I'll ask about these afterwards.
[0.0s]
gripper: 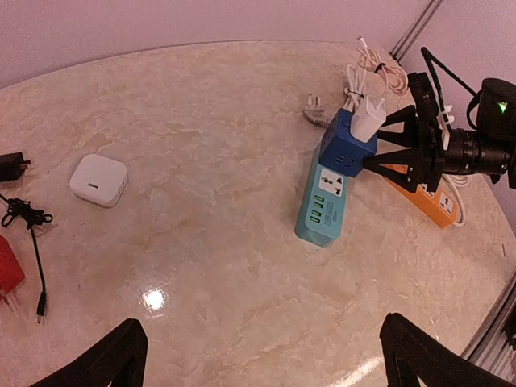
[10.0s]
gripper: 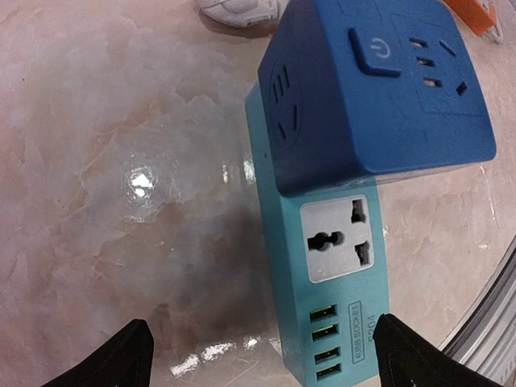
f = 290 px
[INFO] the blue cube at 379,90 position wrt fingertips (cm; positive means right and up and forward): (2.6, 8.3, 0.0)
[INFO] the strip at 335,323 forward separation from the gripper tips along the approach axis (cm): 1.4
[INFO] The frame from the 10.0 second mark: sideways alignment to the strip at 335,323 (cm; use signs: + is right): 3.2
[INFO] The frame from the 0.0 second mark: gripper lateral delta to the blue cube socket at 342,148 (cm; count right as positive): 10.5
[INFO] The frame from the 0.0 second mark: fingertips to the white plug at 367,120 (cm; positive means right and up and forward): (12.6, 2.8, 25.2)
